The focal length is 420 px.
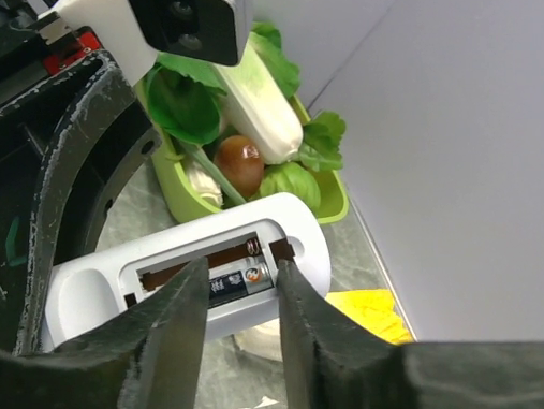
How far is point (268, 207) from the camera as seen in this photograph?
0.15 metres

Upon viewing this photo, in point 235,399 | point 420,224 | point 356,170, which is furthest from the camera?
point 356,170

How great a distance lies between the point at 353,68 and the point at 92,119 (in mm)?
753

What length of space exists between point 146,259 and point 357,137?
2.313 ft

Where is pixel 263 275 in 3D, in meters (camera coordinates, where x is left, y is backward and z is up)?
(0.003, -0.150, -0.025)

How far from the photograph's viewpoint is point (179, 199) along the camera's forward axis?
0.48 m

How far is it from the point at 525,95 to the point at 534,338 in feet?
1.05

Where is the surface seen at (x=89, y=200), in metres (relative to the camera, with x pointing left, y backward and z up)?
(0.074, -0.167, 0.002)

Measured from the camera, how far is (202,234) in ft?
0.49

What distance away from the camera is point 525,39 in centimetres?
58.2

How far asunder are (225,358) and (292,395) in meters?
0.37

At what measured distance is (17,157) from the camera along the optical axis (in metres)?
0.14

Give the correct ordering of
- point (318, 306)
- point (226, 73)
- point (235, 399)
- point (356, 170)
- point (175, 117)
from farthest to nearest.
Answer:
point (356, 170), point (226, 73), point (175, 117), point (235, 399), point (318, 306)

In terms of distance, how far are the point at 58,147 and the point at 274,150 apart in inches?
15.94

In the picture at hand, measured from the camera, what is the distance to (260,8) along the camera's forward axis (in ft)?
2.23

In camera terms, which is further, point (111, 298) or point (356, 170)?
point (356, 170)

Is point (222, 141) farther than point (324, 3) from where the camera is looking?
No

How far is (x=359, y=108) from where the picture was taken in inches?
31.77

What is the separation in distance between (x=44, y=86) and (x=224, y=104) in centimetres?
41.5

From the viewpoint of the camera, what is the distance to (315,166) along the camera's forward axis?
2.001 ft

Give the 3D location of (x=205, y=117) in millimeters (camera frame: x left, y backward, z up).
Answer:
(76, -483, 99)

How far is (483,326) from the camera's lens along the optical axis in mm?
597

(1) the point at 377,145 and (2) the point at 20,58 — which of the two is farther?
(1) the point at 377,145
